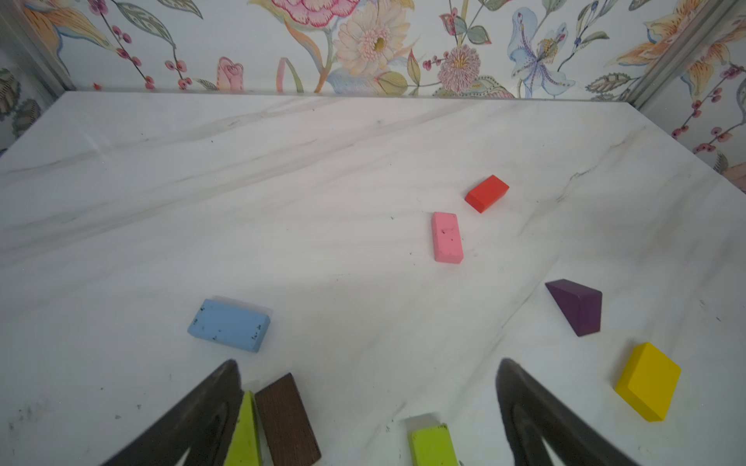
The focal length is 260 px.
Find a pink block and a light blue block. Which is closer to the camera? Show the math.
Pink block: pixel (447, 237), depth ≈ 30.9 cm
Light blue block: pixel (226, 324), depth ≈ 23.0 cm
Compare the depths: 23.0 < 30.9
Closer to the camera: light blue block
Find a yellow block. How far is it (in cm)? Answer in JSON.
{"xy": [646, 385], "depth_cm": 23.3}
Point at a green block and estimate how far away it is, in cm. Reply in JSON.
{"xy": [431, 445], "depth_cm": 19.6}
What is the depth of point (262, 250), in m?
0.292
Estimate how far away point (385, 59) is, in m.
0.512
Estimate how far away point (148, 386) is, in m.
0.211
